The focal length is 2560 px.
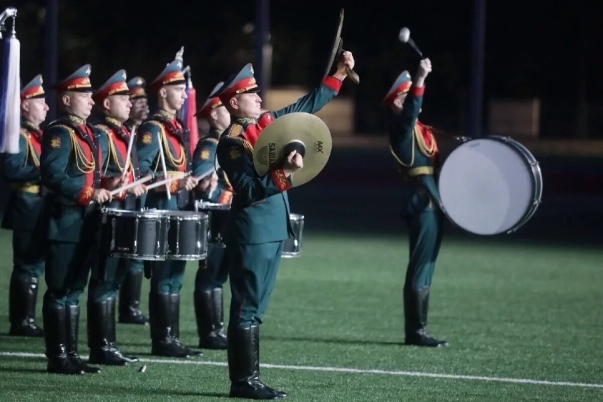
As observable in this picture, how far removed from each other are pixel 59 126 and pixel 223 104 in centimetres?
145

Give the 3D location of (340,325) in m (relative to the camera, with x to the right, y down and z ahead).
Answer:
(0.32, 1.00, 20.42)

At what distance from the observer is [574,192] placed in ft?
165

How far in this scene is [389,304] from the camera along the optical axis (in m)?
22.9

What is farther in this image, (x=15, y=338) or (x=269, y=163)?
(x=15, y=338)

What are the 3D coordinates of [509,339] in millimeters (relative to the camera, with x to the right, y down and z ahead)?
(1568, 1042, 19250)

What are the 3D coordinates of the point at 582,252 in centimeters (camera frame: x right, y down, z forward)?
(344, 63, 3130)

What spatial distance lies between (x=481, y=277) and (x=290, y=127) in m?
13.2

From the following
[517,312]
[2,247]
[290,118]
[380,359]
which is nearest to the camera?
[290,118]

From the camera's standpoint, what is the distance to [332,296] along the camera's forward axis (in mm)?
23562

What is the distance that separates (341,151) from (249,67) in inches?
2481

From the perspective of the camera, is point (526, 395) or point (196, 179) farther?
point (196, 179)

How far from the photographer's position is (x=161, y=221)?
15680 millimetres

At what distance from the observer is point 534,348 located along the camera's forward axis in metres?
18.4

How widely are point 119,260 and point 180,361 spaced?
0.79 meters

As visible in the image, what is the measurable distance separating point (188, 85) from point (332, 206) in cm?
2347

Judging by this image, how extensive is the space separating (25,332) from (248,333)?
5.15 metres

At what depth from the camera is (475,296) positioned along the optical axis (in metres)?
23.8

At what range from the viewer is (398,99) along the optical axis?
1905 cm

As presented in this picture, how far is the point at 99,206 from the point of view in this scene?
16.0 metres

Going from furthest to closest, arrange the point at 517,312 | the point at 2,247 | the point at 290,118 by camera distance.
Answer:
1. the point at 2,247
2. the point at 517,312
3. the point at 290,118

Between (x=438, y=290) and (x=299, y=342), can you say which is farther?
(x=438, y=290)

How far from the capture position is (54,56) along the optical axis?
110ft
